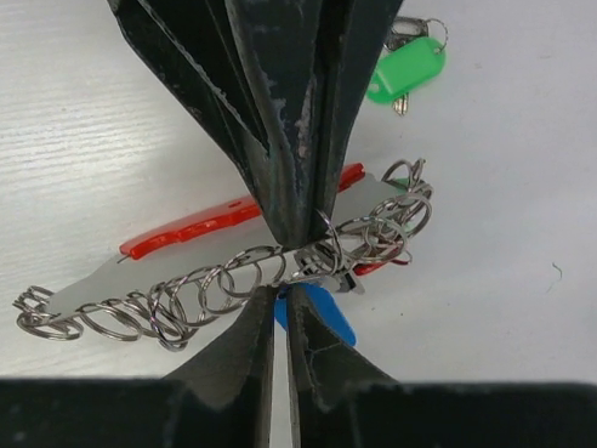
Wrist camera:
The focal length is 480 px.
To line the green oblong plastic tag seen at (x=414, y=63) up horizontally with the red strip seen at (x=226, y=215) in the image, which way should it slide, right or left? left
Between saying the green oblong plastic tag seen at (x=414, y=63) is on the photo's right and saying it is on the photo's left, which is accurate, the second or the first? the first
